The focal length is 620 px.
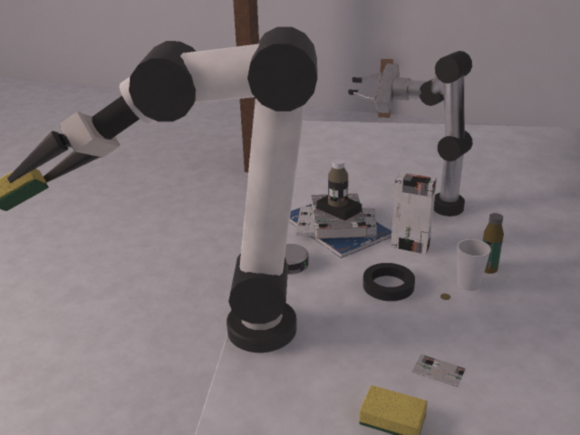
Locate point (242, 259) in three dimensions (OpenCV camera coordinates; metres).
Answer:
(-0.087, 0.077, 1.134)

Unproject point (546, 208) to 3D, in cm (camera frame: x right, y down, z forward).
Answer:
(69.2, -2.3, 164.6)

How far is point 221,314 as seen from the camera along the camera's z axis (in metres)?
2.27

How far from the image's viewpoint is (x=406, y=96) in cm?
163.8

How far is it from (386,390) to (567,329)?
432mm

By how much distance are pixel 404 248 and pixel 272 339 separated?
0.47 m

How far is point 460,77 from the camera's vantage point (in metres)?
1.47

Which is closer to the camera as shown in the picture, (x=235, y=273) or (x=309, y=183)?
(x=235, y=273)

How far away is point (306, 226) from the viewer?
1.55 m

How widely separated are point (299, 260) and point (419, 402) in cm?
47.5

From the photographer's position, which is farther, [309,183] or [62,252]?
[62,252]

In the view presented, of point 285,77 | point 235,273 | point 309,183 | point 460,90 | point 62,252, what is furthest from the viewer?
point 62,252

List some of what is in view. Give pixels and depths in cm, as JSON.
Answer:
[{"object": "box", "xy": [412, 212], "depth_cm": 142.6}, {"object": "bottle", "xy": [338, 184], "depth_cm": 150.0}, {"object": "sponge", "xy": [392, 411], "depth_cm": 99.8}]

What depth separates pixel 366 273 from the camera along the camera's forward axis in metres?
1.36

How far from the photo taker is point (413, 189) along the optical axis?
1399 mm

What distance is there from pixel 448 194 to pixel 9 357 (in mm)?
1533

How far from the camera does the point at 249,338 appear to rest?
3.823 ft

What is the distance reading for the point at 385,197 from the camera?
5.670 ft
